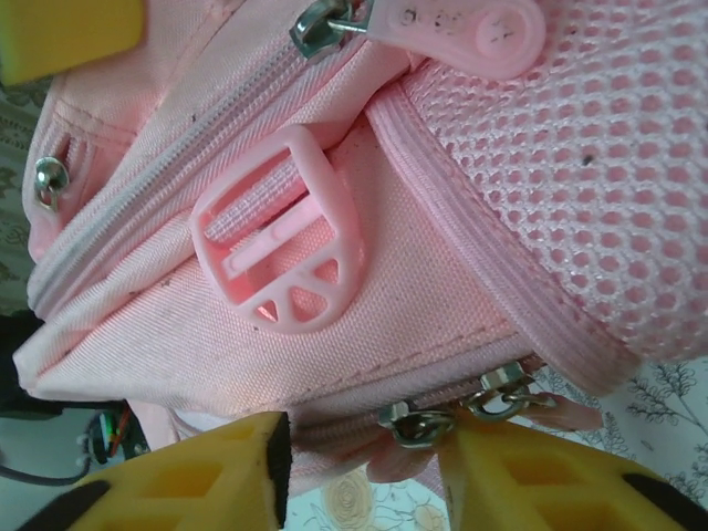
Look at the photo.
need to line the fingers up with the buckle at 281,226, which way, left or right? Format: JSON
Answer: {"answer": "left"}
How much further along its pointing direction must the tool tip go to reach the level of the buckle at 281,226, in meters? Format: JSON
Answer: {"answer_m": 0.007}
